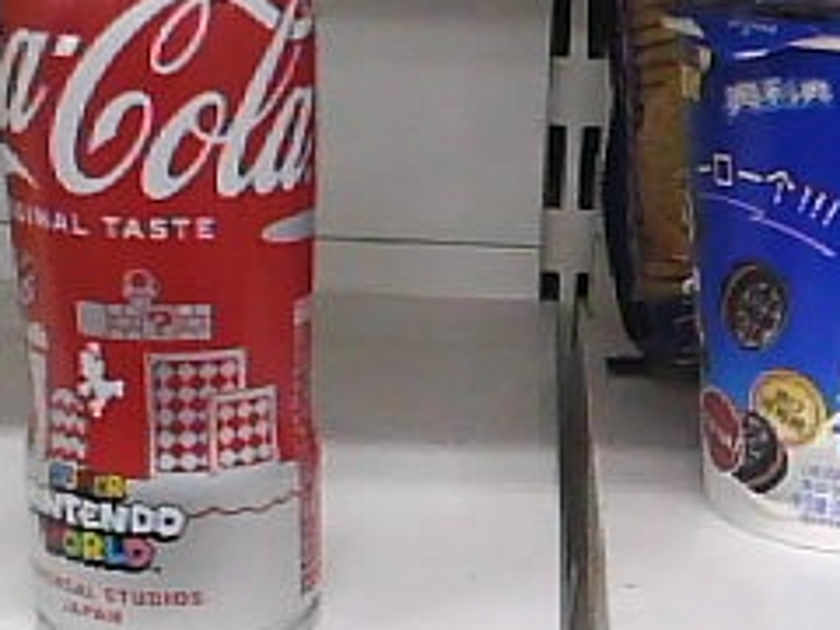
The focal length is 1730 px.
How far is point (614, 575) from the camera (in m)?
0.349
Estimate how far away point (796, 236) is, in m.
0.341
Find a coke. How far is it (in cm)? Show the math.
Pixel: (155, 204)
Edges: (13, 209), (314, 206)
Size in the image = √((314 − 13)² + (209 − 206)²) = 301 px
Physical size ≈ 4.8 cm
Distance = focal length × physical size ÷ size in the image = 1730 × 4.8 ÷ 301 = 27.6 cm
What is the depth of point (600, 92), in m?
0.574
